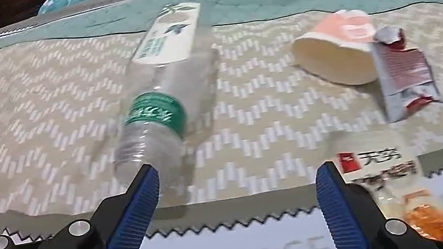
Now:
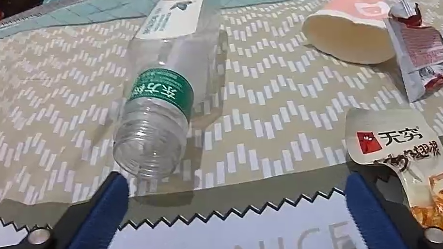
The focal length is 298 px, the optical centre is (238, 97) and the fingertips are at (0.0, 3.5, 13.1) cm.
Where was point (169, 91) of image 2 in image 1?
[165, 114]
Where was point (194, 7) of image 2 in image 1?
[188, 31]
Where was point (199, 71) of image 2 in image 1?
[192, 92]
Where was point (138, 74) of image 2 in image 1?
[135, 97]
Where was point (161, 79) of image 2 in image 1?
[157, 103]
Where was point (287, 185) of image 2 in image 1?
[271, 201]
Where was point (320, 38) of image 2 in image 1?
[307, 59]
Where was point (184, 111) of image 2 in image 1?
[178, 132]
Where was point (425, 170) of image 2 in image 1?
[401, 188]
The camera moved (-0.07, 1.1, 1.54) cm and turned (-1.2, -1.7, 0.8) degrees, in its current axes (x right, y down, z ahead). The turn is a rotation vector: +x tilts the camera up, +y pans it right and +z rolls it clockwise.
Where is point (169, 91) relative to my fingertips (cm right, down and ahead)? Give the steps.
Same point in image 1: (165, 114)
Lens distortion: small
Without the rotation = (165, 114) rotated by (1.2, 1.7, -0.8) degrees = (175, 109)
Parallax in y = 109 − 91 = 18 px
Pixels from centre = 109 − 97 = 12 px
Depth = (focal length × move down − pixels from centre × move ahead) / parallax = (298 × 1.1 − 12 × 1.54) / 18 = (327.8 − 18.48) / 18 = 309.32 / 18 = 17.2 cm
Right of the camera = (x − centre x) × depth / focal length = (169 − 238) × 17.2 / 298 = -4.0 cm
Down from the camera = (y − centre y) × depth / focal length = (91 − 97) × 17.2 / 298 = -0.3 cm
Offset = (right, down, depth) − fingertips = (-4.0, -0.3, 17.2) − (0.0, 3.5, 13.1) = (-4.0, -3.8, 4.1) cm
Between the fingers? no
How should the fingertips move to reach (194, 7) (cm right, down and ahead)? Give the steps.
Same point in image 1: (188, 31)
Lens distortion: too large to triangulate
Estimated depth ≈ 22.6 cm
Right of the camera ≈ -3.5 cm
Down from the camera ≈ -7.1 cm
Offset = (right, down, depth) − fingertips = (-3.5, -7.1, 22.6) − (0.0, 3.5, 13.1) = (-3.5, -10.6, 9.5) cm
Between the fingers? no
